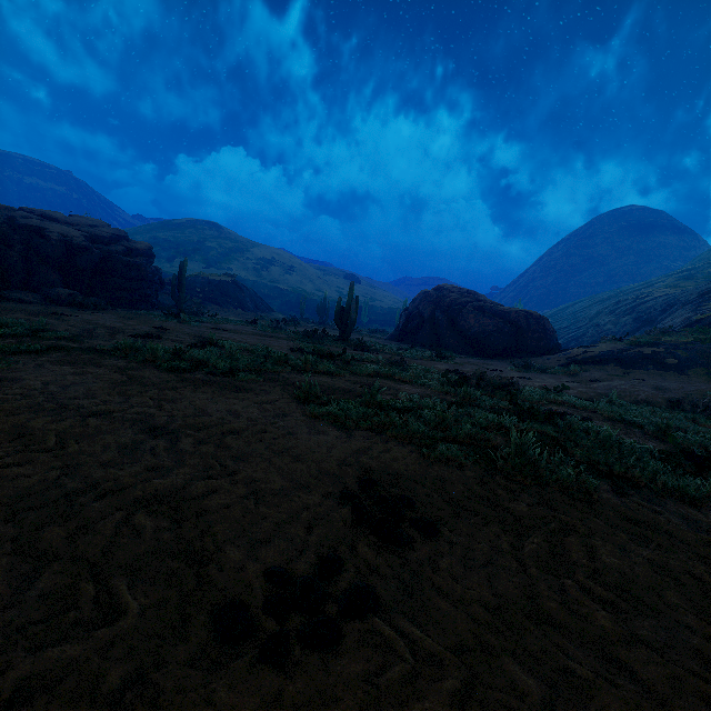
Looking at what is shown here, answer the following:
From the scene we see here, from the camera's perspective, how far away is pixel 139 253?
2144cm

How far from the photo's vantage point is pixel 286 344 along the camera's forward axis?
41.7ft

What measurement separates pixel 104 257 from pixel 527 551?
74.6 ft

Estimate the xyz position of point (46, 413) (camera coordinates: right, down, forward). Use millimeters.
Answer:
(-3124, 589, 3590)

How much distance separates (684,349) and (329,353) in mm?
17003

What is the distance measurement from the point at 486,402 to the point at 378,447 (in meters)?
3.80

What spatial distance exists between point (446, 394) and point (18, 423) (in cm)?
698

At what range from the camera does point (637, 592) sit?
2176 millimetres

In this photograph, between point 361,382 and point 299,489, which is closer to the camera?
point 299,489

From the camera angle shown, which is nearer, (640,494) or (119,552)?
(119,552)

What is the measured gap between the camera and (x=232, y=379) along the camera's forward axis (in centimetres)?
641

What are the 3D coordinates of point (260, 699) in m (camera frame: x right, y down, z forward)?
(-0.34, 1.24, 1.28)

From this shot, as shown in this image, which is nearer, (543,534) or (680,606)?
(680,606)

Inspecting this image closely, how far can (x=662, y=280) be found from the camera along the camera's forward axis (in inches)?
1955

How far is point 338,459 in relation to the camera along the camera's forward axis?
3.54 m

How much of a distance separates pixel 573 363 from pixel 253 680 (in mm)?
18281

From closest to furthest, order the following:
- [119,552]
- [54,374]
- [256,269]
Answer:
1. [119,552]
2. [54,374]
3. [256,269]

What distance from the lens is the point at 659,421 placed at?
6.67m

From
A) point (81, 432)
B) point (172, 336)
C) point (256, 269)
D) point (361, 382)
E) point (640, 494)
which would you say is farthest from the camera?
point (256, 269)

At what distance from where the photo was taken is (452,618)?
5.84 ft

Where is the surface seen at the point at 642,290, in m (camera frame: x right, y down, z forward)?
(37.44, -8.47, 46.34)

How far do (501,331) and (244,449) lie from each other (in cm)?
2065

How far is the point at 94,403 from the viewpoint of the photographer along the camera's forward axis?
4105 mm
